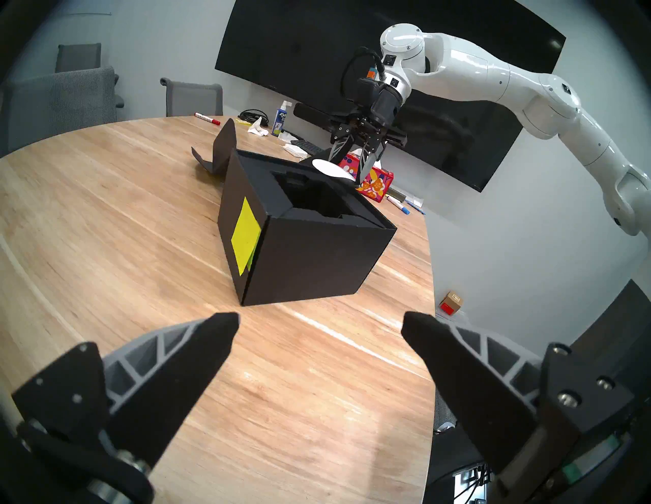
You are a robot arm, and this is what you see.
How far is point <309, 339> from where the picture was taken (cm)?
Approximately 35.0 centimeters.
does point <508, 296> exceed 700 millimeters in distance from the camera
Yes
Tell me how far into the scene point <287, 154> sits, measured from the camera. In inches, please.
Maybe 42.8 inches.
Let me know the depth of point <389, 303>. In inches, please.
Around 19.6 inches.
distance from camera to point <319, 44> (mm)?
Approximately 1103 millimeters.
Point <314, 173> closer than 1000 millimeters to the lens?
Yes
